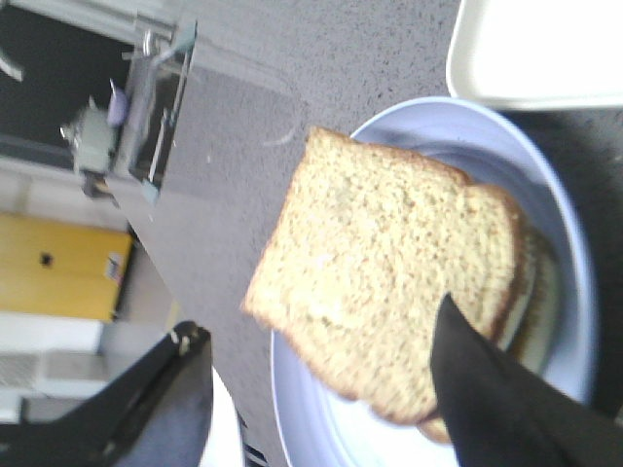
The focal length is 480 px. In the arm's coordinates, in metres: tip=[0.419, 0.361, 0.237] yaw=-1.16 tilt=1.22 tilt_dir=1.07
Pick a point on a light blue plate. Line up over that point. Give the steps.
Light blue plate: at (327, 430)
Where the gripper would land: (608, 386)
Offset right in the image ≈ -0.167 m
Offset up in the image ≈ -0.003 m
Image right, in the arm's axes = (cos(yaw), sin(yaw)) = (cos(-1.16), sin(-1.16)) = (0.399, -0.917)
Image up, in the arm's axes = (-sin(yaw), cos(yaw)) = (0.917, 0.399)
Move = offset right × image right + offset up × image up = -0.167 × (0.399, -0.917) + (-0.003) × (0.917, 0.399) = (-0.069, 0.152) m
Target = tip + move = (0.419, 0.361) + (-0.069, 0.152) = (0.350, 0.513) m
Length of the move = √((-0.069)² + 0.152²) = 0.167 m
Lined up already (within 0.02 m)? 0.167 ≥ 0.02, so no
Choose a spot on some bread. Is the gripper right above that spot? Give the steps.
Bread: at (385, 229)
Where the gripper would land: (608, 386)
Offset right in the image ≈ -0.040 m
Offset up in the image ≈ 0.065 m
Image right, in the arm's axes = (cos(yaw), sin(yaw)) = (cos(-1.16), sin(-1.16)) = (0.399, -0.917)
Image up, in the arm's axes = (-sin(yaw), cos(yaw)) = (0.917, 0.399)
Move = offset right × image right + offset up × image up = -0.040 × (0.399, -0.917) + 0.065 × (0.917, 0.399) = (0.044, 0.063) m
Target = tip + move = (0.419, 0.361) + (0.044, 0.063) = (0.463, 0.424) m
Length of the move = √(0.044² + 0.063²) = 0.077 m
Lined up (within 0.02 m)? 0.077 ≥ 0.02, so no
